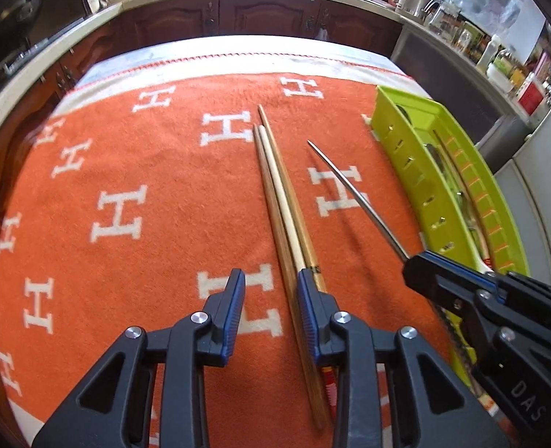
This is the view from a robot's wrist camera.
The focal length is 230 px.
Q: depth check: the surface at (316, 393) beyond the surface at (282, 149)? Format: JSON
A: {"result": false}
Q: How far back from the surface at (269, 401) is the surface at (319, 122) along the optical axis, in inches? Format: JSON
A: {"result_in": 4.1}
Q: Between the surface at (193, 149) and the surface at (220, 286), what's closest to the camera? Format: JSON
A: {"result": "surface at (220, 286)"}
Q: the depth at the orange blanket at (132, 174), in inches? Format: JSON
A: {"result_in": 6.1}
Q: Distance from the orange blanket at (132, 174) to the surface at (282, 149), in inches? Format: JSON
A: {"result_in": 5.1}
